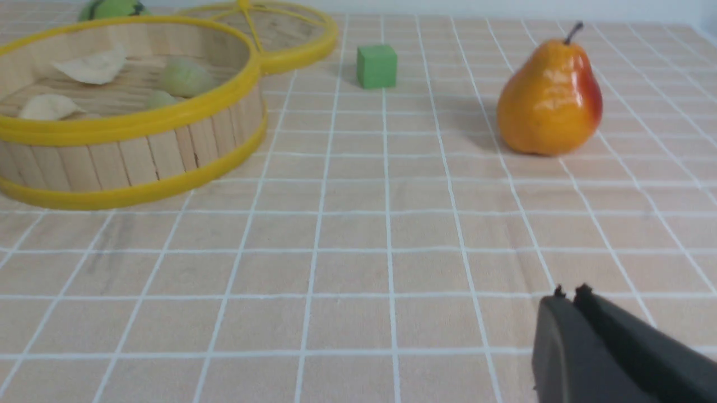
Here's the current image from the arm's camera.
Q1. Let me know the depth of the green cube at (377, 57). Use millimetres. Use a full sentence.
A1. The green cube at (377, 57) has a depth from the camera of 511 mm.

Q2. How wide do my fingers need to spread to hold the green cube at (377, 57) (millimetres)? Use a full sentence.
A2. The estimated width of the green cube at (377, 57) is 41 mm.

